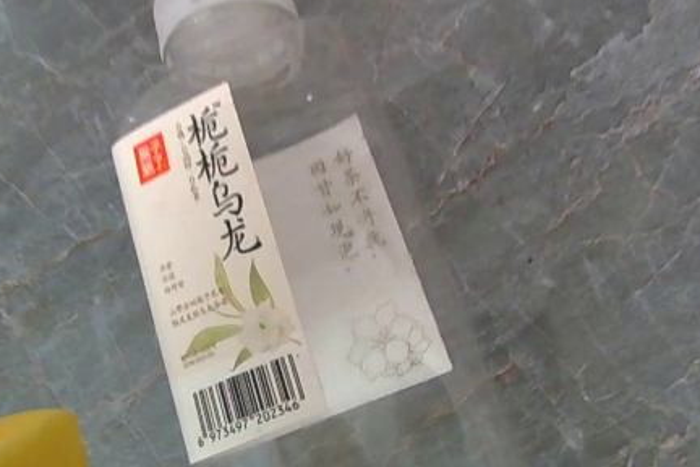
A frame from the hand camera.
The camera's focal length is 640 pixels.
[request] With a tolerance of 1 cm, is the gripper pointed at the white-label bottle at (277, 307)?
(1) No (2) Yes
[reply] 1
